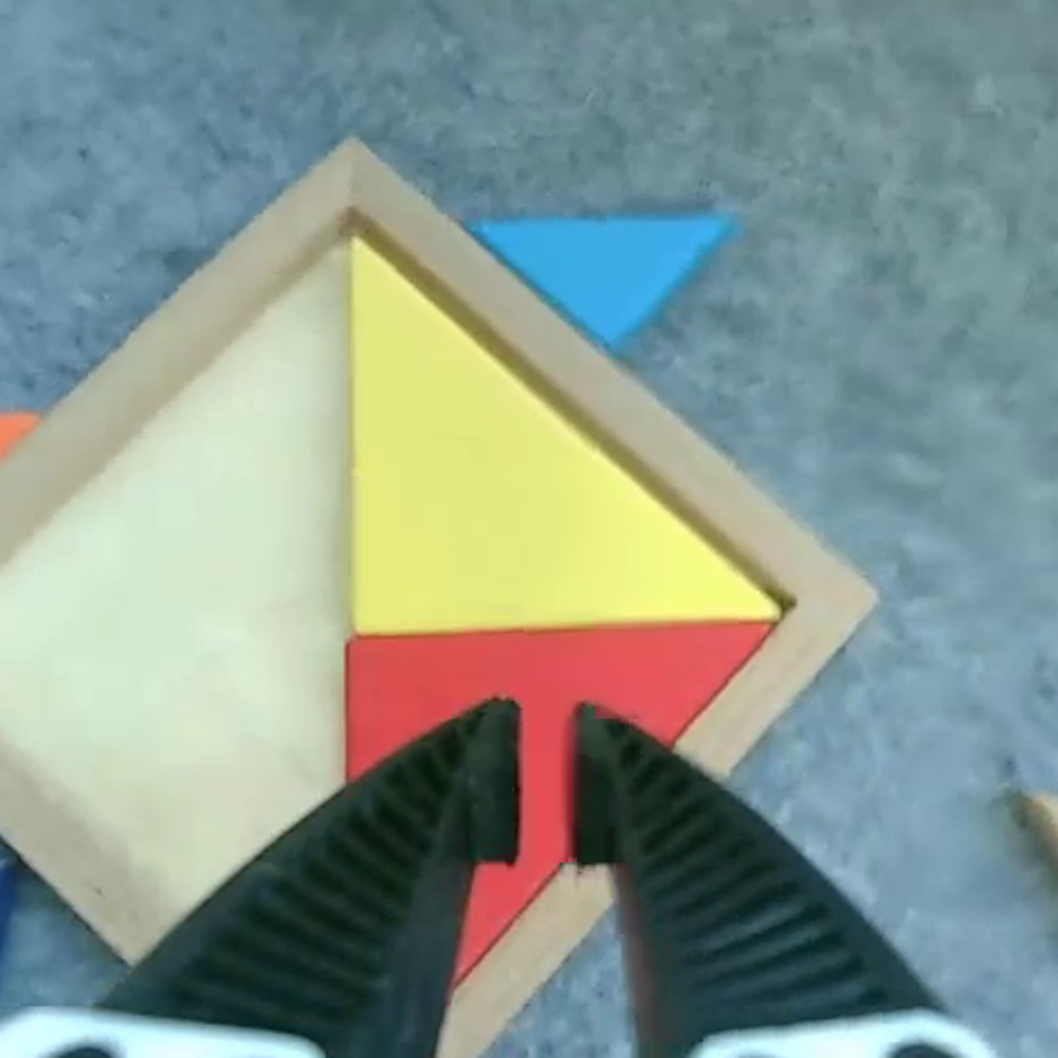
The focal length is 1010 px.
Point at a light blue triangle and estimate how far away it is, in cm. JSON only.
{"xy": [605, 259], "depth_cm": 17.3}
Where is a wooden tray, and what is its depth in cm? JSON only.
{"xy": [111, 405], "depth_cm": 16.8}
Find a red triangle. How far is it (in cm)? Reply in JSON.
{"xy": [400, 686], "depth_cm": 15.8}
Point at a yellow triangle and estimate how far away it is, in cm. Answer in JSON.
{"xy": [490, 481], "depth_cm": 16.4}
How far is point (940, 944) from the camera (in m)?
0.163
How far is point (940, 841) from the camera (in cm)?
16.5
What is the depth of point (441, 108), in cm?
18.4
